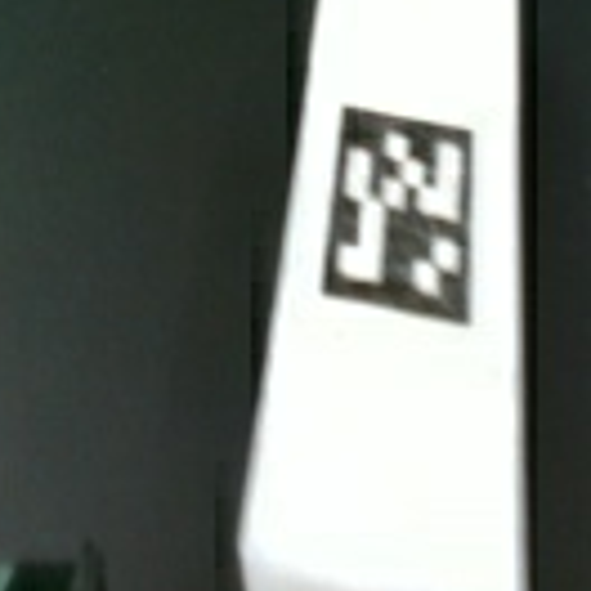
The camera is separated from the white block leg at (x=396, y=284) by 3.6 in.
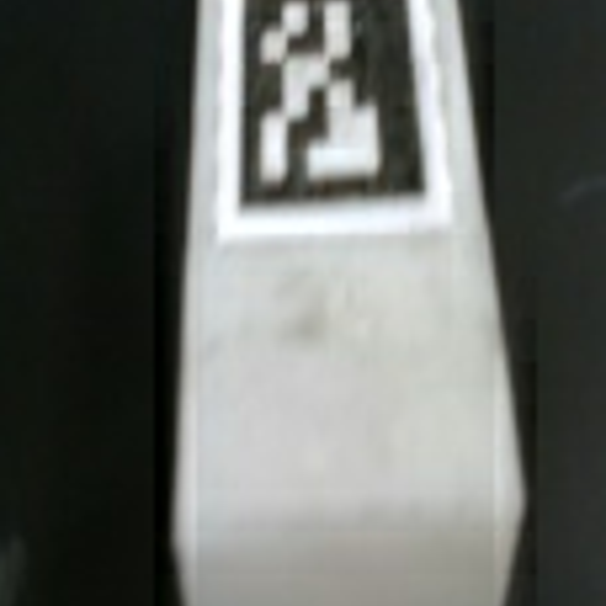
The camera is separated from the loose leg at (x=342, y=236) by 3.3 in.
